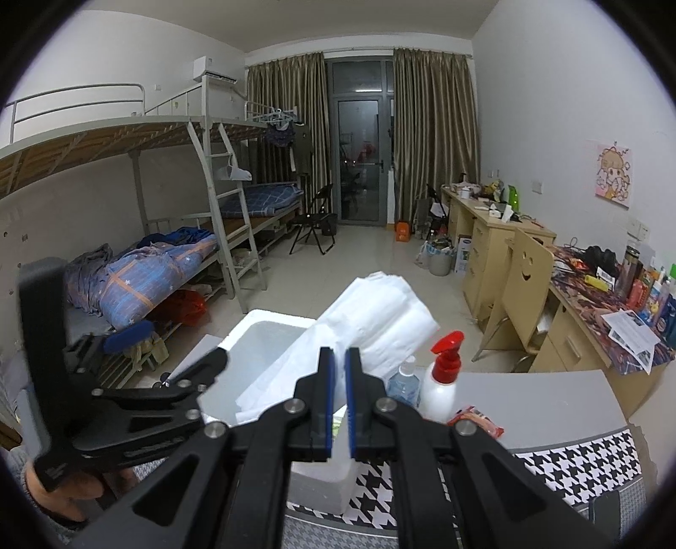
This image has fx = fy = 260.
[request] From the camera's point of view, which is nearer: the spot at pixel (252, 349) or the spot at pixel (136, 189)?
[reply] The spot at pixel (252, 349).
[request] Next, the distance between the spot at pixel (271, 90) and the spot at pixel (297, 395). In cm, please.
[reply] I'd say 423 centimetres.
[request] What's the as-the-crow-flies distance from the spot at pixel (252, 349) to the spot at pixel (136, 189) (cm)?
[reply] 252 centimetres
